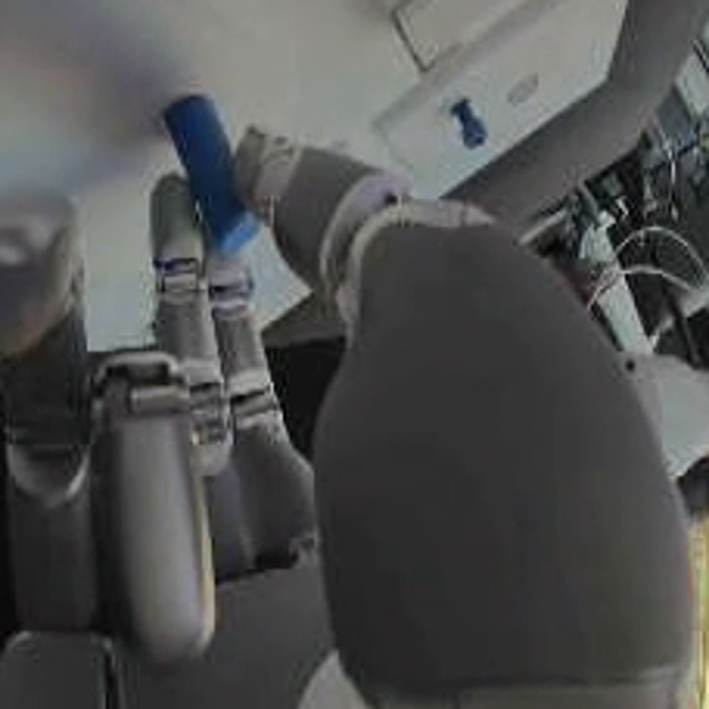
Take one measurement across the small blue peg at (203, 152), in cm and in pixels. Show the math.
True size ≈ 4.1 cm
Opposite edges: (184, 99), (237, 245)
Apparent size = √((237 - 184)² + (245 - 99)²) = 155 px
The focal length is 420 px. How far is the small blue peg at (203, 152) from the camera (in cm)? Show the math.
Distance from the camera = focal length × true size / apparent size = 420 × 4.1 / 155 = 11.1 cm
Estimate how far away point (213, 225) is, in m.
0.111
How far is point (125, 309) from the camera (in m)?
0.236
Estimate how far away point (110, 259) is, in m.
0.183
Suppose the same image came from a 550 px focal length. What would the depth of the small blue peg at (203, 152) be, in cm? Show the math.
Distance from the camera = focal length × true size / apparent size = 550 × 4.1 / 155 = 14.5 cm
